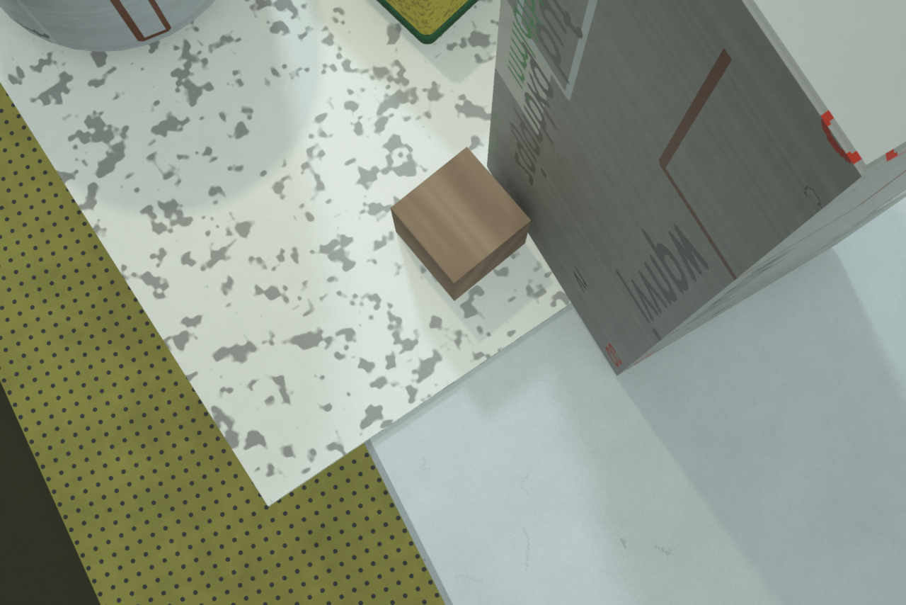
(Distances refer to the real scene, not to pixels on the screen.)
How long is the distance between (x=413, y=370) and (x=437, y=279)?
0.03 metres

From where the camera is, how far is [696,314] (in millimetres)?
226

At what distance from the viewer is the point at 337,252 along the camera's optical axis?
1.064 feet

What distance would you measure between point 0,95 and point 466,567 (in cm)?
105.1

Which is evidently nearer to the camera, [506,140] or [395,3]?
[506,140]

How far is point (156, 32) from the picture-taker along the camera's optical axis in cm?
32.5

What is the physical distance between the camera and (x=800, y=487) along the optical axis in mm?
314

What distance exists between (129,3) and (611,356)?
16.3cm

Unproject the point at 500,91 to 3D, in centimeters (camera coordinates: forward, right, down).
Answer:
(26.2, 1.1, -4.9)

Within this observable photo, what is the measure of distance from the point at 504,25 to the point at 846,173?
0.11 meters

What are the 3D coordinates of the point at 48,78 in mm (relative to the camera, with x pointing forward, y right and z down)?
(334, -120, -66)

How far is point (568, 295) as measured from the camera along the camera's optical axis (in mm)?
319

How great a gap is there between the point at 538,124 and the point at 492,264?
7.7 cm

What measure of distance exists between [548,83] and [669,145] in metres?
0.05

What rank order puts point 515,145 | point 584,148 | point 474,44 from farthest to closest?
point 474,44, point 515,145, point 584,148

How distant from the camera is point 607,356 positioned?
0.31m

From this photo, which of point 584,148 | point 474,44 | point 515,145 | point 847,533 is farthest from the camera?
point 474,44

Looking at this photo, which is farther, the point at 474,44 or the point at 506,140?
the point at 474,44

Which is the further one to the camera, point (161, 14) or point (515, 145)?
point (161, 14)

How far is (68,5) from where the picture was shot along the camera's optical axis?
29.9 centimetres

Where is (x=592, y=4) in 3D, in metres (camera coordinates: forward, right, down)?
(0.174, 0.022, -0.046)

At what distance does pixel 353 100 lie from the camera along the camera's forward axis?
0.33m

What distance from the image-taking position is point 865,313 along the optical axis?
0.32 metres
